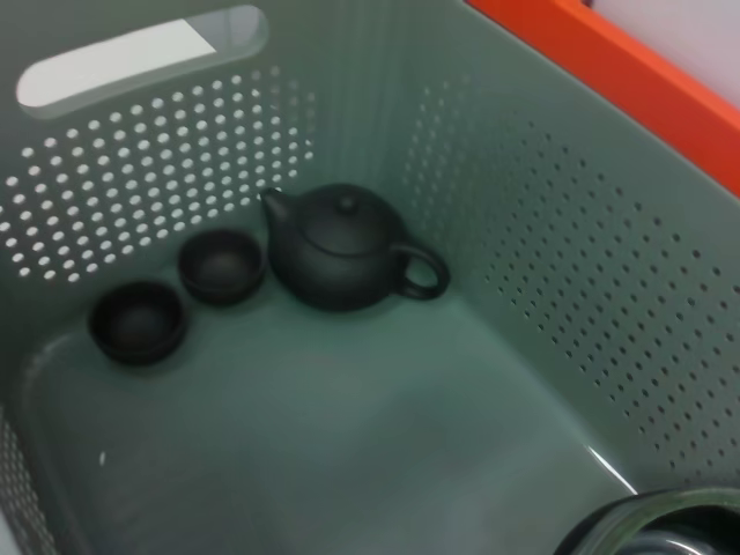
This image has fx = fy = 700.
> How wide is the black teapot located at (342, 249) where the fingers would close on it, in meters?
Roughly 0.080 meters.
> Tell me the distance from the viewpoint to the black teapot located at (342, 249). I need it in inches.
That's 14.7 inches.
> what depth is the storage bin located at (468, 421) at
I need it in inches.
Estimated at 14.5 inches.
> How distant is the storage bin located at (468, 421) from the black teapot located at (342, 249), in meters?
Best guess: 0.113 meters.
